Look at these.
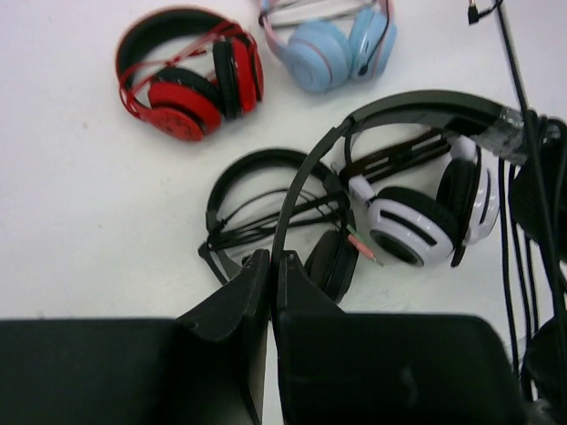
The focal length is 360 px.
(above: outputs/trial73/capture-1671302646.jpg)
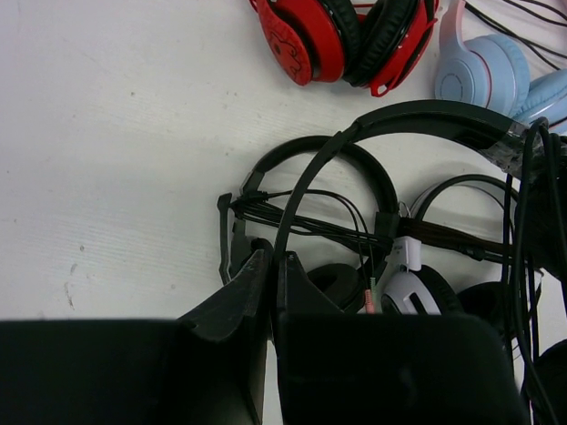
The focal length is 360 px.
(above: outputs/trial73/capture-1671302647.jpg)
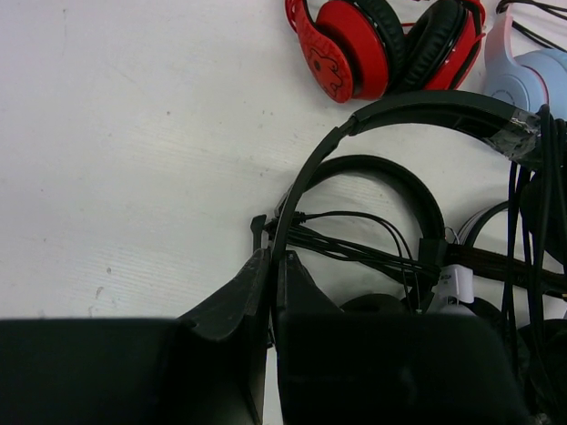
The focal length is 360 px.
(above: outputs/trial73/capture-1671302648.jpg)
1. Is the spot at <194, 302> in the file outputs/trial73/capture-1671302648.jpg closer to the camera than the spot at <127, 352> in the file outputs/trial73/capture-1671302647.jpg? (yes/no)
no
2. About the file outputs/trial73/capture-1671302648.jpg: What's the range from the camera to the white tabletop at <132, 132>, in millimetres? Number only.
324
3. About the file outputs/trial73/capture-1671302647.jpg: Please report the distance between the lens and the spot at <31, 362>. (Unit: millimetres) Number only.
31
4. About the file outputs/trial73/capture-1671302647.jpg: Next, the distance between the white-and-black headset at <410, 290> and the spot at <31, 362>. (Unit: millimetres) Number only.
335
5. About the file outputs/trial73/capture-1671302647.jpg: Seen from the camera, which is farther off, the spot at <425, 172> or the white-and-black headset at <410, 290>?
spot at <425, 172>
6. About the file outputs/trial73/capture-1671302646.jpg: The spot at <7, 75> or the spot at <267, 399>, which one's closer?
spot at <267, 399>
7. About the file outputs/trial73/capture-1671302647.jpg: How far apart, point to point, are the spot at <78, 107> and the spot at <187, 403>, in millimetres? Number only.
348
